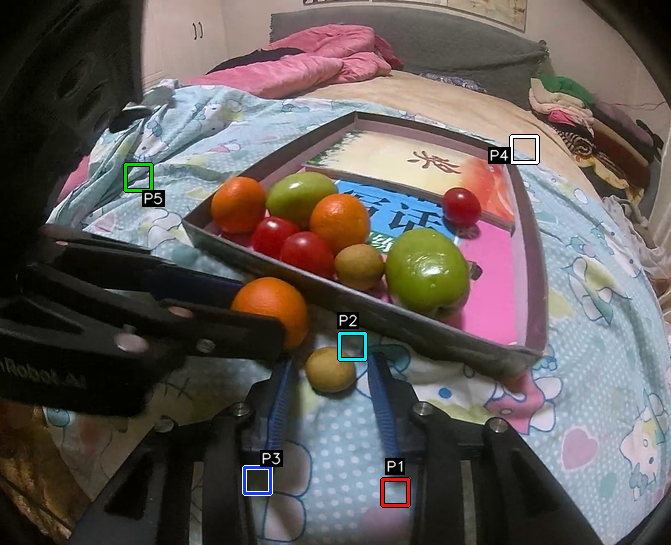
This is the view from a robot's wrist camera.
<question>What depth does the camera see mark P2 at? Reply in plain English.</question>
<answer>Mark P2 appears at a camera distance of 0.125 m.</answer>
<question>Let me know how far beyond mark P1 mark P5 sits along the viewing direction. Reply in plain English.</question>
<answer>The distance from the camera to mark P5 exceeds that to mark P1 by 0.193 m.</answer>
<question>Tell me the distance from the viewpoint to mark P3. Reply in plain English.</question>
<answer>Relative to the camera, mark P3 sits at a depth of 0.085 m.</answer>
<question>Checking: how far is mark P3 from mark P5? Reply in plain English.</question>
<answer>Mark P5 lies at a distance from mark P3 of about 0.391 m.</answer>
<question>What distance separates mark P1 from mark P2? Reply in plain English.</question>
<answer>Straight-line distance, mark P1 to mark P2: 0.077 m.</answer>
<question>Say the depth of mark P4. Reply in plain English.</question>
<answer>The distance between the camera and mark P4 comes out to 0.394 m.</answer>
